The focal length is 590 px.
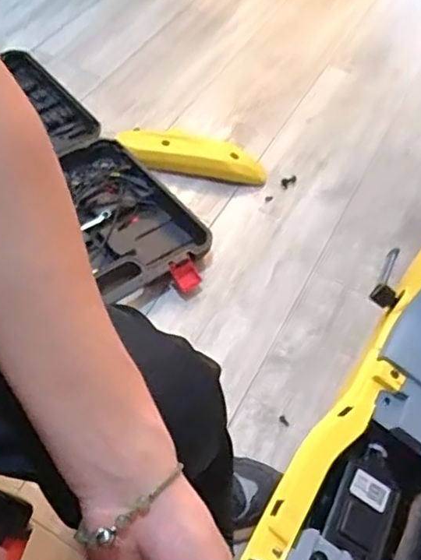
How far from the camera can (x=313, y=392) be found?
92.0 cm

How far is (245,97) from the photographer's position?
50.74 inches

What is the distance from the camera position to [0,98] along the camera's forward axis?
0.285 metres

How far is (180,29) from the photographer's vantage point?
4.438 feet

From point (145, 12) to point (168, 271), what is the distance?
0.836 meters

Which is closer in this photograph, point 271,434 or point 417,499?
point 417,499

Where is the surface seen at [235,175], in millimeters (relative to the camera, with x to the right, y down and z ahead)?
(44, -199, 1138)

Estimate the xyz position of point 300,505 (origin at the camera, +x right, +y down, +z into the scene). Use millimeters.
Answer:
(77, 199, 537)

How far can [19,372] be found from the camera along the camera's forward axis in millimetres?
291

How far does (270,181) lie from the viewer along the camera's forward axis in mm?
1177

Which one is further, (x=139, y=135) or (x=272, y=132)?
(x=272, y=132)

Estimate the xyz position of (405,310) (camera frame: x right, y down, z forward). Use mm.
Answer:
(213, 34, 689)

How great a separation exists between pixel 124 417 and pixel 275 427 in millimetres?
611

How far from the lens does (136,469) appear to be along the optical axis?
299 millimetres

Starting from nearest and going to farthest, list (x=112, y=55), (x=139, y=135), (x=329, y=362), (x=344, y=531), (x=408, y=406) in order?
(x=344, y=531) → (x=408, y=406) → (x=329, y=362) → (x=139, y=135) → (x=112, y=55)

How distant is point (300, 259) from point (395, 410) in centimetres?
46.0

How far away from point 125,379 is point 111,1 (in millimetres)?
1452

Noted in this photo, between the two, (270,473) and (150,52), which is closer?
(270,473)

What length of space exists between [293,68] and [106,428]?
108.0 cm

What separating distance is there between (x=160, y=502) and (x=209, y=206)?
33.00 inches

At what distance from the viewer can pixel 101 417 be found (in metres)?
0.292

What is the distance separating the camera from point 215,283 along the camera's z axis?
1.001 metres

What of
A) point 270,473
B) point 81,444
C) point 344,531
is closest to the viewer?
point 81,444
